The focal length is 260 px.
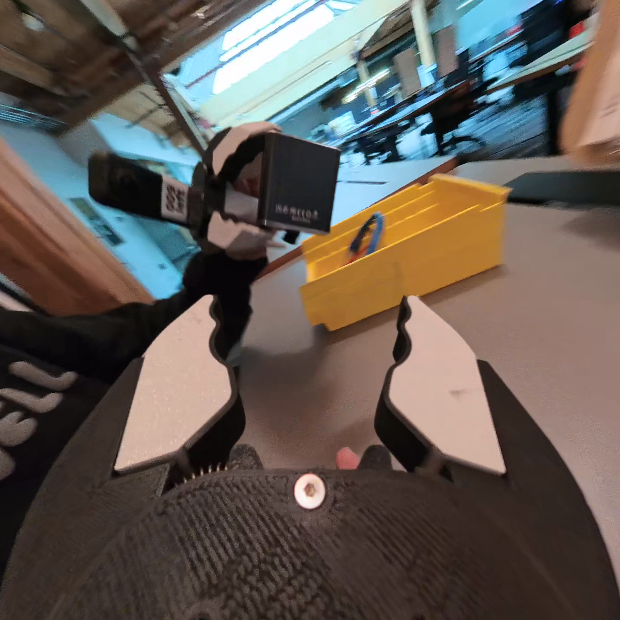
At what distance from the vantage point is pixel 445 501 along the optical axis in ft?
0.160

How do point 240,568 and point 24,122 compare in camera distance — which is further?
point 24,122

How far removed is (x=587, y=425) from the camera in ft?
0.623

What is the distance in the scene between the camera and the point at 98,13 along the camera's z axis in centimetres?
291.6

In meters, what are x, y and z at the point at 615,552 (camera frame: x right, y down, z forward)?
(0.168, 0.133, 0.143)

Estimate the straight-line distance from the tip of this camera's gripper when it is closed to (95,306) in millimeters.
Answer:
848

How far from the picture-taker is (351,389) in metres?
0.317

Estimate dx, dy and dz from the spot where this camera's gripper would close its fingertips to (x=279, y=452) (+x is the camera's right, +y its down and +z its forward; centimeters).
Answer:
(-3.5, 16.9, 15.0)

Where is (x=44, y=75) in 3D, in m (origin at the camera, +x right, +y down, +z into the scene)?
(-3.542, -3.121, 3.465)

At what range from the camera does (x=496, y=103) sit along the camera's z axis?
4413 mm

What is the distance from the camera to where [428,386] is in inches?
3.01

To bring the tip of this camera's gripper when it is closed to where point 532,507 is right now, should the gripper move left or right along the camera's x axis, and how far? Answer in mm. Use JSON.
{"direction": "right", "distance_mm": 44}

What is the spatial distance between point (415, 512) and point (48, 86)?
19.200ft

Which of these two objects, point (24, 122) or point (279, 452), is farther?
point (24, 122)

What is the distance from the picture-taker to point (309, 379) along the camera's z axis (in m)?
0.364

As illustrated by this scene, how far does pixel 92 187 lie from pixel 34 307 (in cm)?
65.9

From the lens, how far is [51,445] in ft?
0.894

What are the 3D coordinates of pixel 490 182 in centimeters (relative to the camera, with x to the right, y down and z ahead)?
(41.1, -29.0, 59.2)

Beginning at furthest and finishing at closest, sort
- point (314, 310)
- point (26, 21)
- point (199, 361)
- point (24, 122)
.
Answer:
1. point (24, 122)
2. point (26, 21)
3. point (314, 310)
4. point (199, 361)

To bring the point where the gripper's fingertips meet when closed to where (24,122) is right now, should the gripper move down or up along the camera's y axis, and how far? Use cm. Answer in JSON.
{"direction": "up", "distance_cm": 251.4}

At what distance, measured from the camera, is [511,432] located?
6.4cm

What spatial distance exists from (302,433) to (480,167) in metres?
0.799

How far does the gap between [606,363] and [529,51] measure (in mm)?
5032

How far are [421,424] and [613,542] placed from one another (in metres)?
0.191

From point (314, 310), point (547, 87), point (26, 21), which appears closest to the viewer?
point (314, 310)

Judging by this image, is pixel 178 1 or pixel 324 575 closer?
pixel 324 575

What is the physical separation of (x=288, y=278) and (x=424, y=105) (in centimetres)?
308.1
